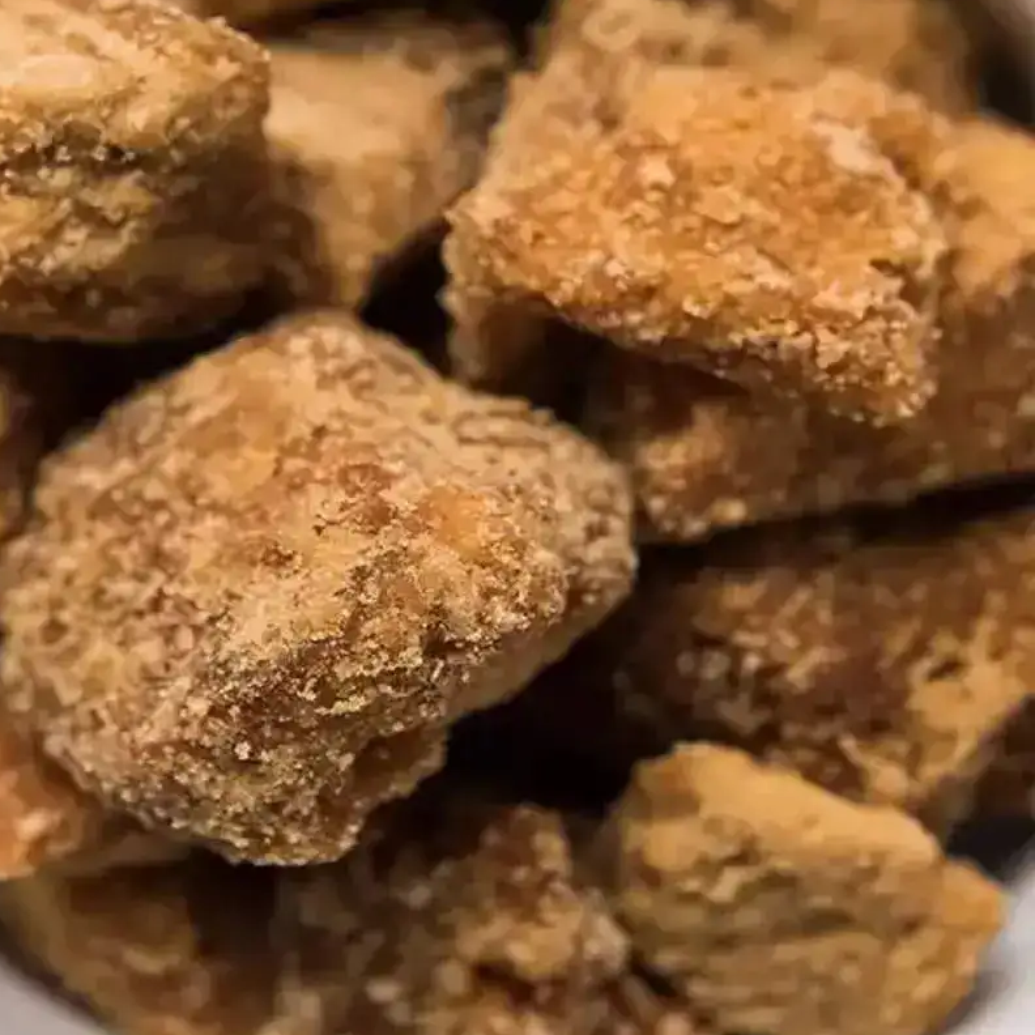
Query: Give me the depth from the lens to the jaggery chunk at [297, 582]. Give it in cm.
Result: 12.7 centimeters
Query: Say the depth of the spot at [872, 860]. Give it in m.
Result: 0.135 meters
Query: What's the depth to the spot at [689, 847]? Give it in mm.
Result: 137 millimeters
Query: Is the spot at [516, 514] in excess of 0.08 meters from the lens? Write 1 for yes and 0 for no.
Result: 1
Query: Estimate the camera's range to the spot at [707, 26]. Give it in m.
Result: 0.146 meters
